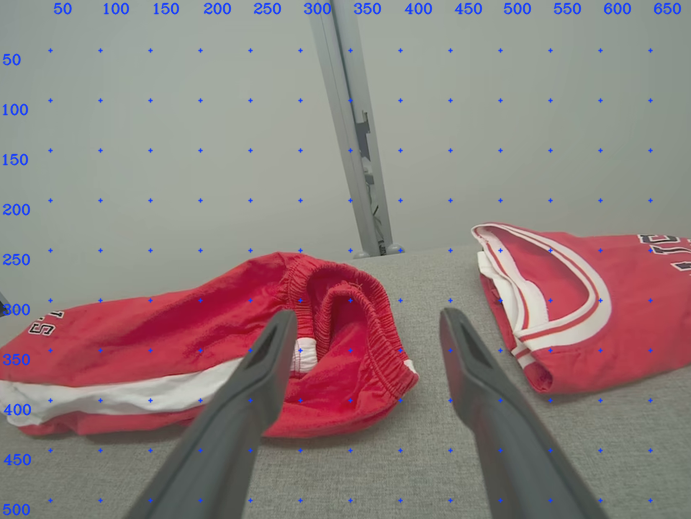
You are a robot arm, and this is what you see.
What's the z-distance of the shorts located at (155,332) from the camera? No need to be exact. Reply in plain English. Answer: Roughly 24 cm.
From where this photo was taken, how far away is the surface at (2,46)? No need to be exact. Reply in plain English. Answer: Looks like 67 cm.
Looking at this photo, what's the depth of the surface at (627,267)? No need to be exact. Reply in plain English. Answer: The surface at (627,267) sits about 25 cm away.
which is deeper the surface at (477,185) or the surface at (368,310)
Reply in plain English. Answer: The surface at (477,185) is further.
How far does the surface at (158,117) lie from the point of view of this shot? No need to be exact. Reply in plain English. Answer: It's about 69 cm away.
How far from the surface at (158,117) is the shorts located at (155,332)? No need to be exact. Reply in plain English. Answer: I'd say 59 cm.
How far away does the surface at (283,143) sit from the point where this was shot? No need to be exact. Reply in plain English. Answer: 68 cm or so.
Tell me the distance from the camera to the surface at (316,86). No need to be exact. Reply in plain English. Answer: About 63 cm from the camera.
